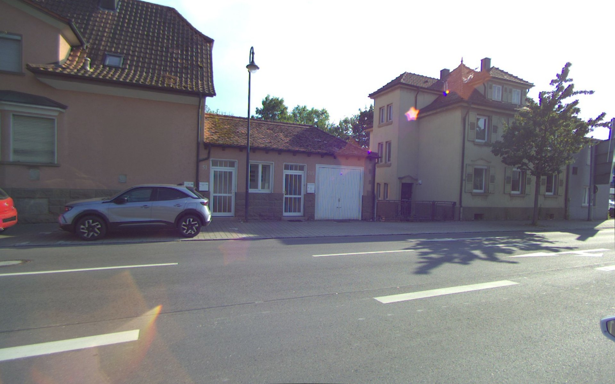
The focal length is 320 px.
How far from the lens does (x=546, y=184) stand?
21.7 meters

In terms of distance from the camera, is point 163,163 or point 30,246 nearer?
point 30,246

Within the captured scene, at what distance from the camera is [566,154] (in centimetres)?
1779

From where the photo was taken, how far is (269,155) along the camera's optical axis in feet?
45.8

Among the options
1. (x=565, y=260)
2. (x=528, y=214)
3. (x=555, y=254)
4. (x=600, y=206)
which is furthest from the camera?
(x=600, y=206)

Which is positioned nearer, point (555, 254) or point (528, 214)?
point (555, 254)

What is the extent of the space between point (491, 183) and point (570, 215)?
830 centimetres

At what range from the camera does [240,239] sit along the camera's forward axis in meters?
9.84

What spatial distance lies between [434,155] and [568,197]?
10944 millimetres

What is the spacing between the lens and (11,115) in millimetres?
10464

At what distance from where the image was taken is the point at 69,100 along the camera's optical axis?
36.6 feet

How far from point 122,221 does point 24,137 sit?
5.36 meters

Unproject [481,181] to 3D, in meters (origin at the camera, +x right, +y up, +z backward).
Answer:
(10.42, 0.73, -19.15)

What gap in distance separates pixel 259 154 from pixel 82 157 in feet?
21.3

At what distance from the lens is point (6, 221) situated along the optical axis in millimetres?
8664

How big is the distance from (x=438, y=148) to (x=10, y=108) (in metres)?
19.9

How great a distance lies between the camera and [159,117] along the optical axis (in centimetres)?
1227

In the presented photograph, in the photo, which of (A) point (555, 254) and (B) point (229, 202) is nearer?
(A) point (555, 254)

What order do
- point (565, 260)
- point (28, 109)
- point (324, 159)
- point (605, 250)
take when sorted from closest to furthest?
point (565, 260) < point (605, 250) < point (28, 109) < point (324, 159)

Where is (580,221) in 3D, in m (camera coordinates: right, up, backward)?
(16.63, -1.59, -19.35)

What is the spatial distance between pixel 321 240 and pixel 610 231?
14.3 meters

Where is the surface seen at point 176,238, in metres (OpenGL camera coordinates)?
(-3.97, -1.27, -9.41)

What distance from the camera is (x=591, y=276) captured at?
20.2 ft
